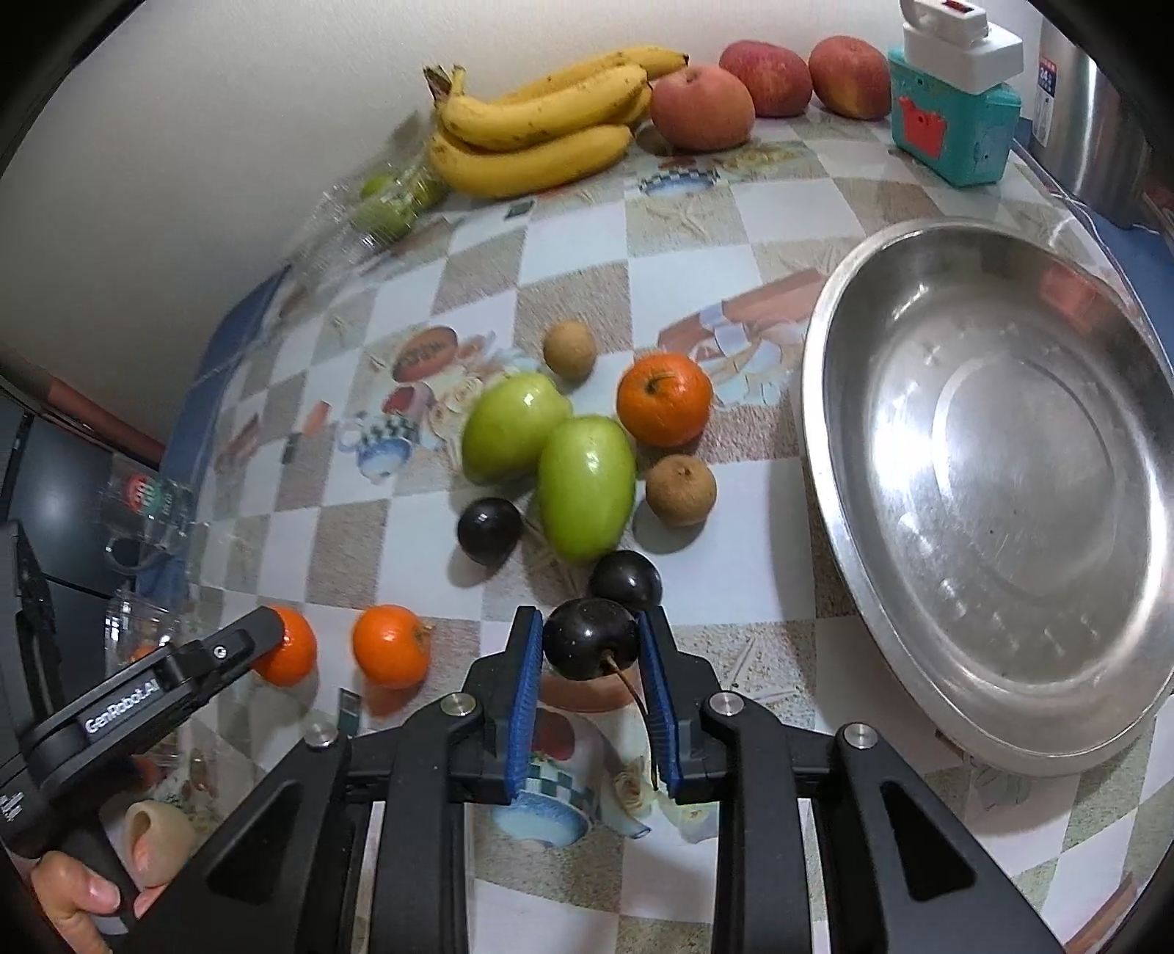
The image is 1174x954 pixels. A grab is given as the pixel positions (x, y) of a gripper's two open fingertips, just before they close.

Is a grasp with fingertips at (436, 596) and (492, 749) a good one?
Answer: No

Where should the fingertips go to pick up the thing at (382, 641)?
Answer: [[408, 710], [411, 583]]

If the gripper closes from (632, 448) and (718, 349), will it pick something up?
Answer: No

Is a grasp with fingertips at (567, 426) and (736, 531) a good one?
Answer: Yes

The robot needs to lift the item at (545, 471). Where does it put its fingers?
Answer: [[577, 597], [743, 432]]

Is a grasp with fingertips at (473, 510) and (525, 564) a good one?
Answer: Yes

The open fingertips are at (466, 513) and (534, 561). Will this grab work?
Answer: Yes

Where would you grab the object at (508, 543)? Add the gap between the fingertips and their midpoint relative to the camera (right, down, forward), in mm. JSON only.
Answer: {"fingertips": [[467, 587], [527, 479]], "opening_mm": 53, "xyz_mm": [-37, 12, 189]}

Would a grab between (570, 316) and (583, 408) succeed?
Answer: Yes

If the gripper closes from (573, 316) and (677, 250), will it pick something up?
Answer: No

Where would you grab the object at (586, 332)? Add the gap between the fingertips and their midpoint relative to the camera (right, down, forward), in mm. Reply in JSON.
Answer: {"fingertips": [[534, 385], [618, 332]], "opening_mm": 47, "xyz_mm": [-4, -68, 203]}

